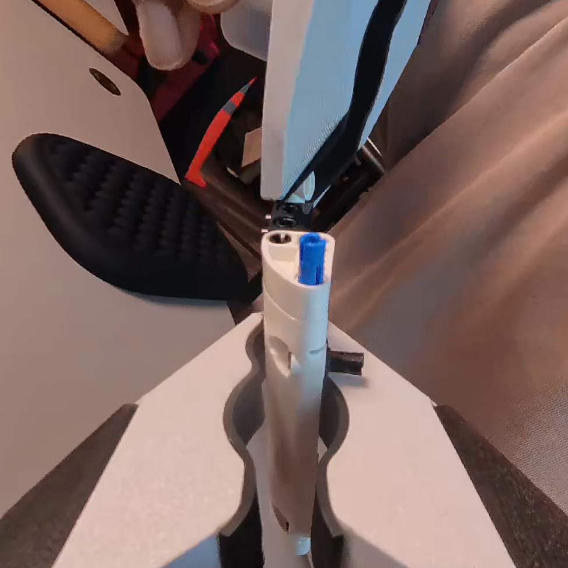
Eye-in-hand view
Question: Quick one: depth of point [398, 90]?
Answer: Depth: 13.8 in.

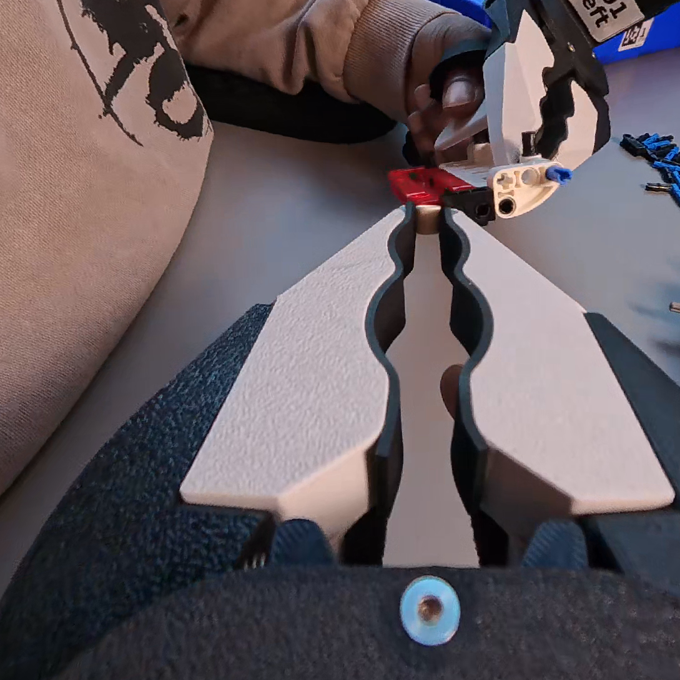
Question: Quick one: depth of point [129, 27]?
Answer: Depth: 10.5 in.

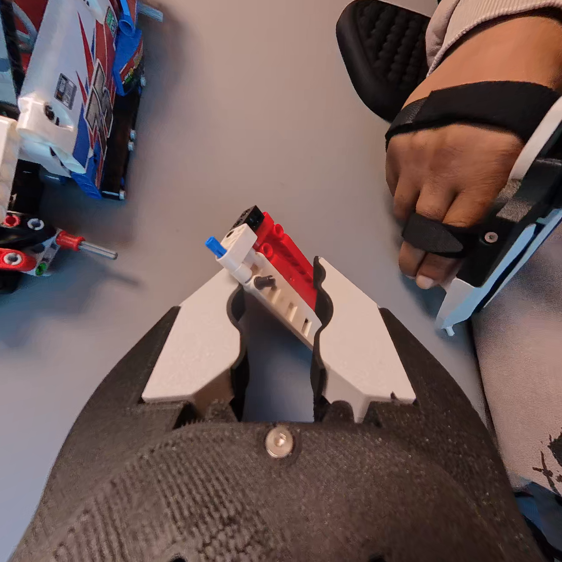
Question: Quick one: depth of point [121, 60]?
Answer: Depth: 5.0 in.

